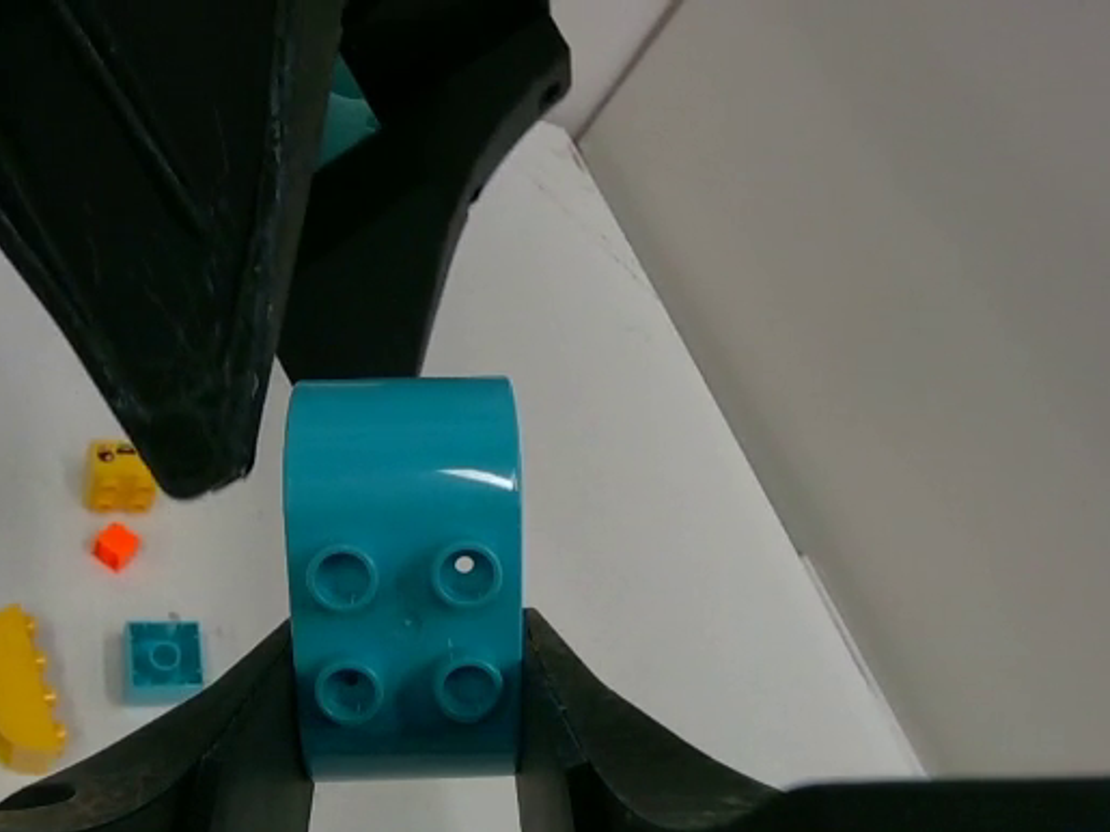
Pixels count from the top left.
Between the tiny orange block seen at column 115, row 544 and the teal lego seen at column 404, row 468, the one closer to the camera is the teal lego.
The longest measurement of the teal lego seen at column 404, row 468 is around 2.2 in.
Measured across, the teal lego seen at column 404, row 468 comes to 1.2 in.
